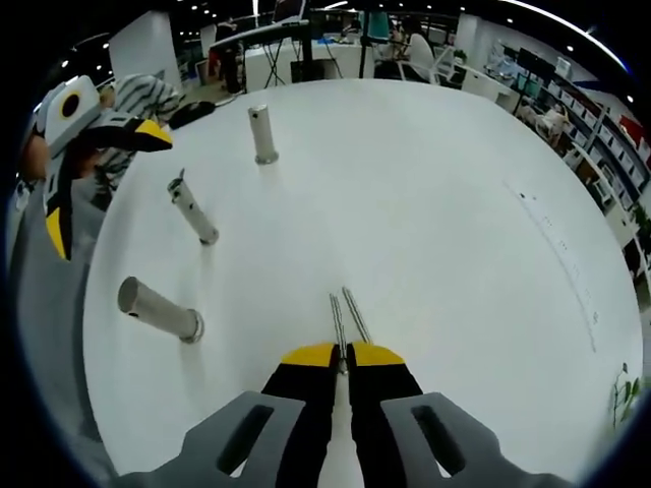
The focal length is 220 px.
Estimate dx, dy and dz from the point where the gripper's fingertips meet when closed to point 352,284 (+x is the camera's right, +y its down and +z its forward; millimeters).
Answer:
(7, -38, 18)

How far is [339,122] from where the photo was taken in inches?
10.64

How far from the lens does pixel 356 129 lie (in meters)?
0.259

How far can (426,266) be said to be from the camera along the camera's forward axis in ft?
0.498

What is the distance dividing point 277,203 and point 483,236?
0.193 m

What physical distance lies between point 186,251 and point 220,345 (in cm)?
8.7

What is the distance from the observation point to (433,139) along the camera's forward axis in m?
0.260

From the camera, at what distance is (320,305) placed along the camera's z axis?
0.443 feet

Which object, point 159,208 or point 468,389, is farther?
point 159,208

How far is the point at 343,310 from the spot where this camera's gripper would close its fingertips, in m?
0.024

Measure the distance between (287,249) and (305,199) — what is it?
5.2 cm

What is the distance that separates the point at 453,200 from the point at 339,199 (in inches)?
4.56

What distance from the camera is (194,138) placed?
263mm

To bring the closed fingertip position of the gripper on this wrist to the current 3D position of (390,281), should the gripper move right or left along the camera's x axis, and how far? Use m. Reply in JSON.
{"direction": "right", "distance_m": 0.034}

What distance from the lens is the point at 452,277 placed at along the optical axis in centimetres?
14.7

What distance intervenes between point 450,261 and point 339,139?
7.46 inches

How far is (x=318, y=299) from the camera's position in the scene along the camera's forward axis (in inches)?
5.40

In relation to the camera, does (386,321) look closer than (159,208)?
Yes

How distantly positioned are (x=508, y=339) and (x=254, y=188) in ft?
0.853

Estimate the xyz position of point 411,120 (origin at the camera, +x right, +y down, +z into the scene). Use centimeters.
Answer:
(12.3, -20.9, 29.2)

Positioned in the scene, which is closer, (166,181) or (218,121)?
(166,181)

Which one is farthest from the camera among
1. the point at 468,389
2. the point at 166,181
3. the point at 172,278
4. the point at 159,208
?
the point at 166,181

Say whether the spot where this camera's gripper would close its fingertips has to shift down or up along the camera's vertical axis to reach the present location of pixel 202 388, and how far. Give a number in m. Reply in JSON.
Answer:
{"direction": "down", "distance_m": 0.030}

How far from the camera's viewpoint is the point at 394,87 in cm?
40.4

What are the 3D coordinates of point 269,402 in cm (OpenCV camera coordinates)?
(-2.1, 4.7, 5.2)

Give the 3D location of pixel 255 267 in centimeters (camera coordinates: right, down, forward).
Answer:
(-5.7, 1.4, 14.8)

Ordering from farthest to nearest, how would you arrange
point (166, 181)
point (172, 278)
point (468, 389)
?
point (166, 181) > point (172, 278) > point (468, 389)
